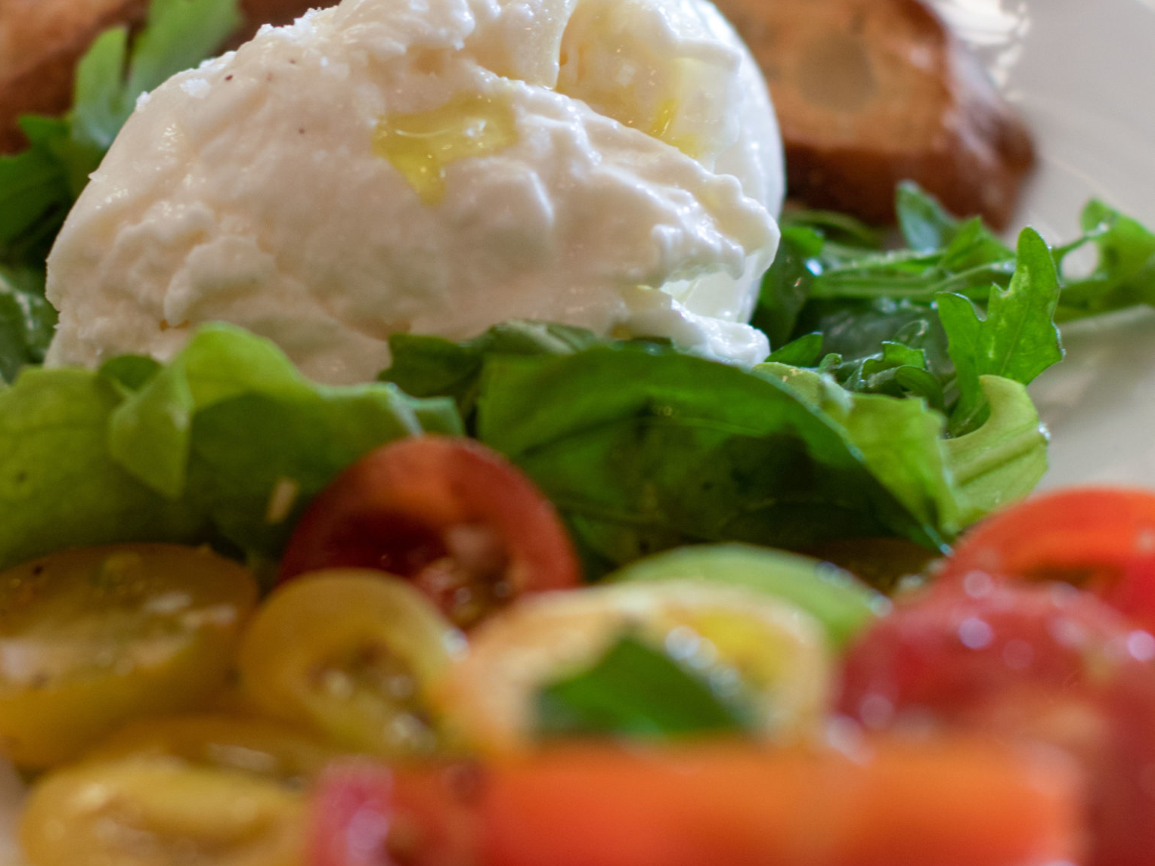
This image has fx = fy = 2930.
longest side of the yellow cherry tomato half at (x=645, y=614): 1.3 inches.
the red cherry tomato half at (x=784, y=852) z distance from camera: 8.7 inches.
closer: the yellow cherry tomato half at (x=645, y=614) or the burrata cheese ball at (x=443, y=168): The yellow cherry tomato half.
